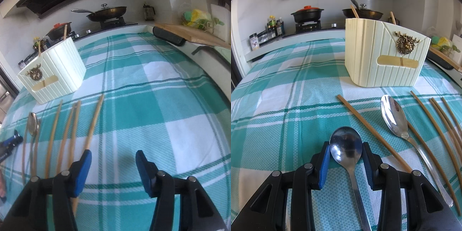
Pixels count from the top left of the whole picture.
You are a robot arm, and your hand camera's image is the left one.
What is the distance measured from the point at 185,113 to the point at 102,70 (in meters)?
0.230

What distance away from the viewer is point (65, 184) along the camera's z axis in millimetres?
59

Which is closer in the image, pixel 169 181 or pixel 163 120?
pixel 169 181

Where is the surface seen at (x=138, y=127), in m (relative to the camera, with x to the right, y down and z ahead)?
(0.034, 0.017, 0.155)

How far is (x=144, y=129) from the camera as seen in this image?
15.0 cm

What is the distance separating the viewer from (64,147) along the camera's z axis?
0.543 ft

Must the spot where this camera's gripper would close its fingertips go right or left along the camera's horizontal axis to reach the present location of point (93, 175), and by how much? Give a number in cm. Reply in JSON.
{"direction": "left", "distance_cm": 2.8}

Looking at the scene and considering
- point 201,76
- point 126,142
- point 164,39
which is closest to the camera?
point 126,142

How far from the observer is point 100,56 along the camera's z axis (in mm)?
363

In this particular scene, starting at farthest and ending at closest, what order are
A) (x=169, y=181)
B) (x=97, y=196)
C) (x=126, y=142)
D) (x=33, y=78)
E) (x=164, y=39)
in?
(x=164, y=39) → (x=33, y=78) → (x=126, y=142) → (x=97, y=196) → (x=169, y=181)

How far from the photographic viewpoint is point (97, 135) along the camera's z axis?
0.540 feet

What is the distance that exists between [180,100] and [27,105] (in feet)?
1.550

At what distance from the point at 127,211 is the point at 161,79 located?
0.235 meters

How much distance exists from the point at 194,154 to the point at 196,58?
0.239 metres

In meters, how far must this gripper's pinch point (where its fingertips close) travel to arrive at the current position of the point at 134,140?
0.035

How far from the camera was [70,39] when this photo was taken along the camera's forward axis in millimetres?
222

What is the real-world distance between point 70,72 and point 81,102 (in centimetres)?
8.2

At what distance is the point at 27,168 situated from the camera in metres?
0.152

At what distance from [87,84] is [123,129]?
162 millimetres

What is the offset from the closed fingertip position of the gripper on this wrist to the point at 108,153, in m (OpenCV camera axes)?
(-0.008, 0.006, 0.015)

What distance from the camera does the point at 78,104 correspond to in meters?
0.218

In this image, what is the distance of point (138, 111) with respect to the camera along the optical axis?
0.565ft

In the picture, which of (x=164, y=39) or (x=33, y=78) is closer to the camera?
(x=33, y=78)

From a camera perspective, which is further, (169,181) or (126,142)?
(126,142)

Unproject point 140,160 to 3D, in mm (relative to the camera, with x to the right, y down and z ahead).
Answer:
(24, 43, 96)

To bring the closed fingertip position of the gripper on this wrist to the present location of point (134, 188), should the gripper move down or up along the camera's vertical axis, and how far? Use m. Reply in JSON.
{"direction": "down", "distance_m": 0.039}

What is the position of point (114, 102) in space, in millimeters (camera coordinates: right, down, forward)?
(-2, -24, 198)
